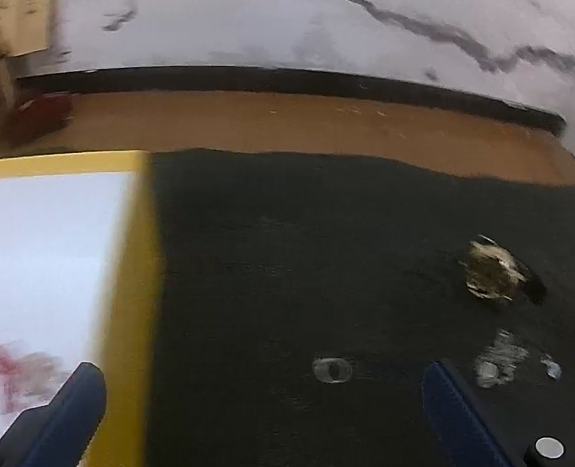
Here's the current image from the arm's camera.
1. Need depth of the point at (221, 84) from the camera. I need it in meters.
Somewhere near 1.518 m.
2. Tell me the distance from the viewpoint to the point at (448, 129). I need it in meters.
Maybe 1.527 m.
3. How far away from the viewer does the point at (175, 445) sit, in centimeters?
It's 22.5 cm away.
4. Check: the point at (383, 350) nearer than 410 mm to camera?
Yes.
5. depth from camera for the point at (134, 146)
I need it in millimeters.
Somewhere near 1240 mm.
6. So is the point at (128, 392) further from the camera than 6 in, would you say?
Yes.
